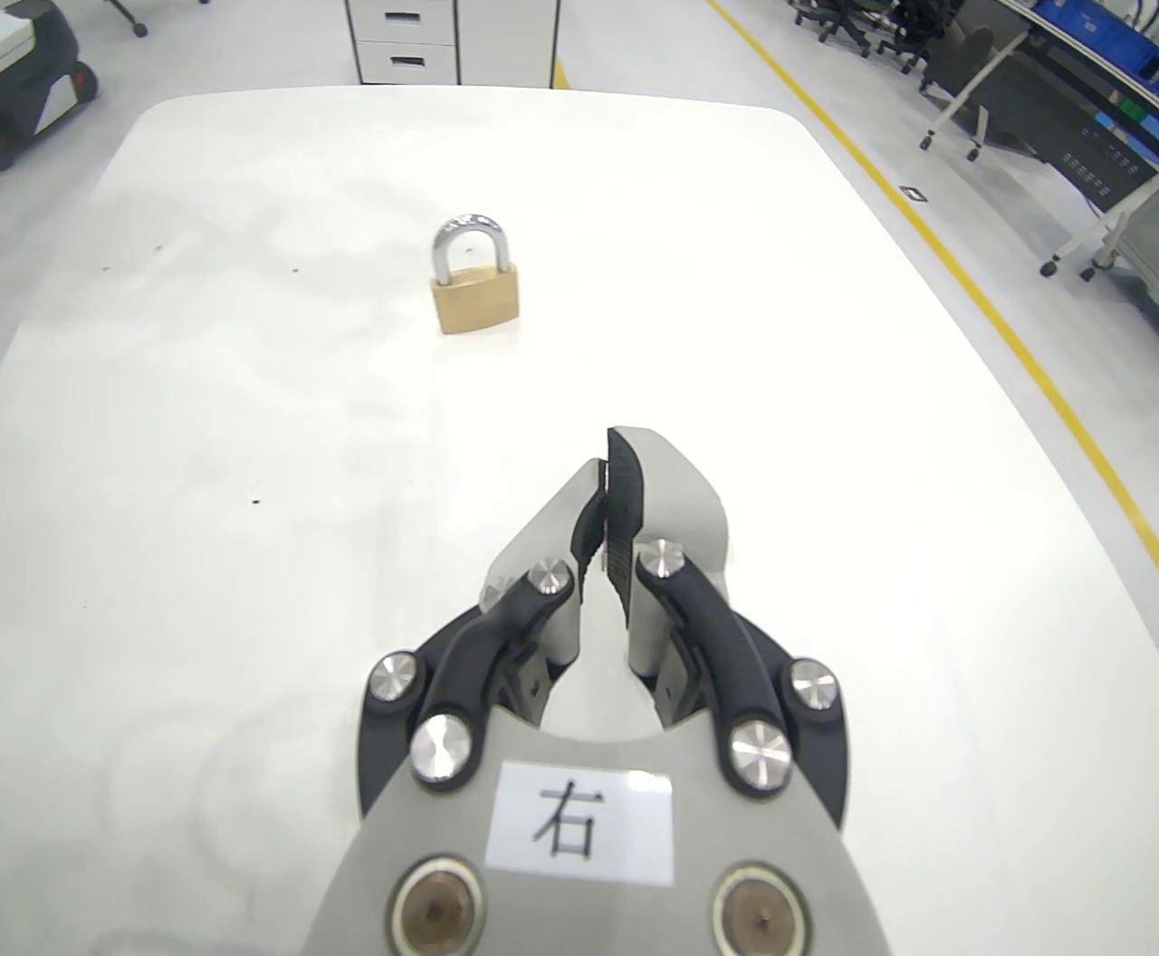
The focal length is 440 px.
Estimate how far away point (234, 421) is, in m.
0.204
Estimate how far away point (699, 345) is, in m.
0.257
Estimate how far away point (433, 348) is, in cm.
23.7
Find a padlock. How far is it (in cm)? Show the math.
Location: (481, 297)
Endpoints: (431, 280), (512, 263)
Apparent size = sqrt((512 - 431)^2 + (280 - 263)^2) = 83 px
Actual size: about 4.2 cm
Distance = focal length * actual size / apparent size = 440 * 4.2 / 83 = 22.3 cm
